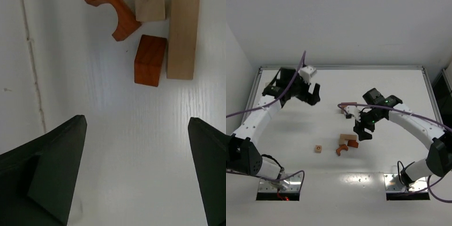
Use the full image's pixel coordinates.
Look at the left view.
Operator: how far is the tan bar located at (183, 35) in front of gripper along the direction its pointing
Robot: Estimated 122 mm.
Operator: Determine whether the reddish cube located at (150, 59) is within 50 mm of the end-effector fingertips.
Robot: nope
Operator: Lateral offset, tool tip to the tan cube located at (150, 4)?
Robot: Looks like 15 mm right.
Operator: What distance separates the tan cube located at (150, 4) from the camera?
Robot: Approximately 227 mm.
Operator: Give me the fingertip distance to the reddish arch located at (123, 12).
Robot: Around 132 mm, I'd say.
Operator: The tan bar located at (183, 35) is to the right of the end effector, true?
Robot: yep
